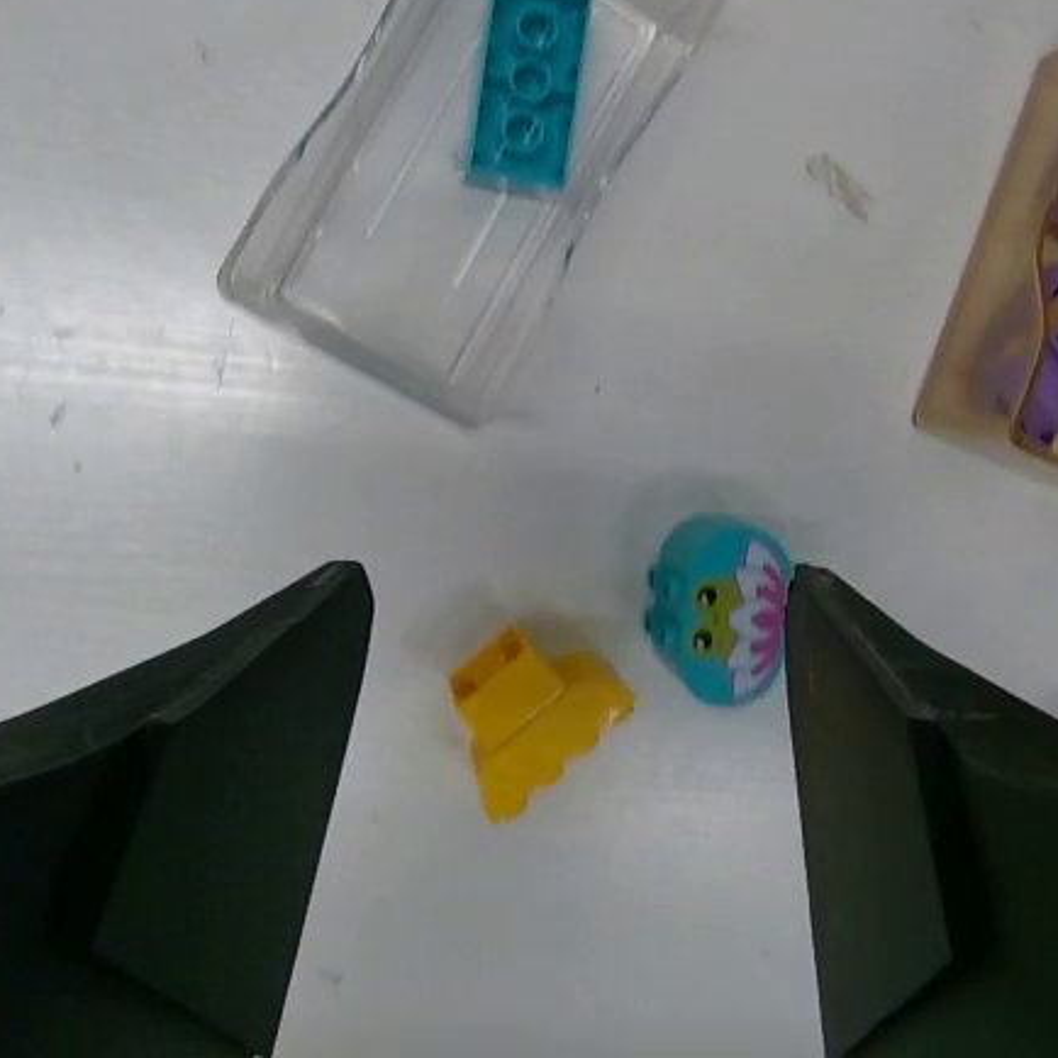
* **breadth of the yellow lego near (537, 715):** 51mm.
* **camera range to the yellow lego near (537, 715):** 312mm.
